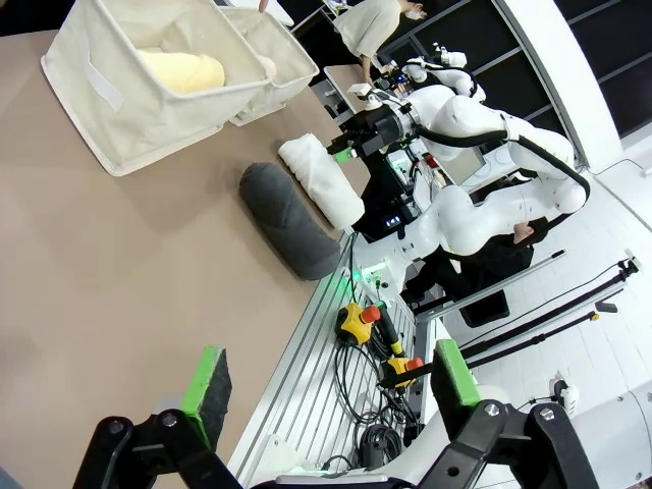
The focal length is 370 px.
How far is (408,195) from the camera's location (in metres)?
2.266

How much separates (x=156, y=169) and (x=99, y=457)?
439mm

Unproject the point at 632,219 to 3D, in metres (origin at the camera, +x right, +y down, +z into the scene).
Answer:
(2.900, -0.292, 2.625)

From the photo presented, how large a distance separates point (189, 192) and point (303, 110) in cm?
58.5

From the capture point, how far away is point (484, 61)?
3.481 metres

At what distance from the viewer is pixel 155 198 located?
1.403ft

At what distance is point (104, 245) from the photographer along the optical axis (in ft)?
1.120

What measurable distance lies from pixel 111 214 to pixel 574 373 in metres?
2.765

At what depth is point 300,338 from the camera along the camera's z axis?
769mm

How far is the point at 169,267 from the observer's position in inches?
15.85

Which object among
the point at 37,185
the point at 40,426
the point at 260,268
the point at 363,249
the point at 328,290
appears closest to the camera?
the point at 40,426

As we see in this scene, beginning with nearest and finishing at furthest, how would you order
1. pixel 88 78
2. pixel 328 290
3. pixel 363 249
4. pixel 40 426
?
pixel 40 426
pixel 88 78
pixel 328 290
pixel 363 249

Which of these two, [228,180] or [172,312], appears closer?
[172,312]

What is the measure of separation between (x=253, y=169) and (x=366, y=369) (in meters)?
0.602

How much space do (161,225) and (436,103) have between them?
0.614 meters

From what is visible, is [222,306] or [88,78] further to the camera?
[222,306]

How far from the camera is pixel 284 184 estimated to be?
0.549 metres

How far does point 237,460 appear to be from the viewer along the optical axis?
1.654ft

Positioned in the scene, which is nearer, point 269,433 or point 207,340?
point 207,340

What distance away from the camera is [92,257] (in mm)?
323

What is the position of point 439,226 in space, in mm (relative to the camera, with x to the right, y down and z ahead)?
(322, -67, 1010)

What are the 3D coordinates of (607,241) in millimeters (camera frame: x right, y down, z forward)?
(2581, -77, 2685)

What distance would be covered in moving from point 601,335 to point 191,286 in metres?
2.813
